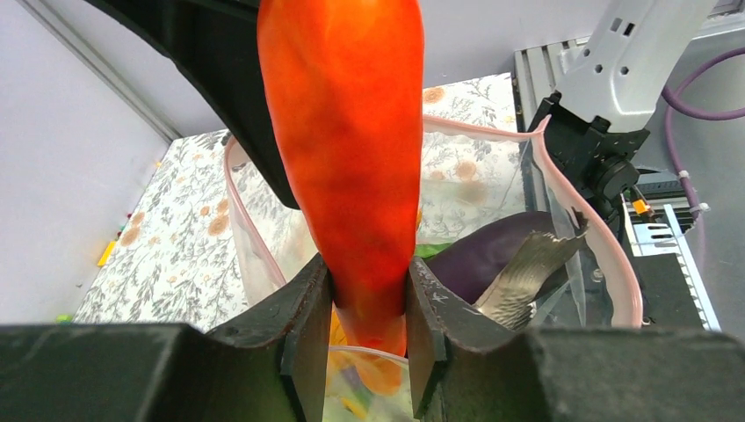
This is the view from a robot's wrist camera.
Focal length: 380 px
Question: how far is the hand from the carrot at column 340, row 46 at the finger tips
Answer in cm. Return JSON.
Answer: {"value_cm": 9.0}

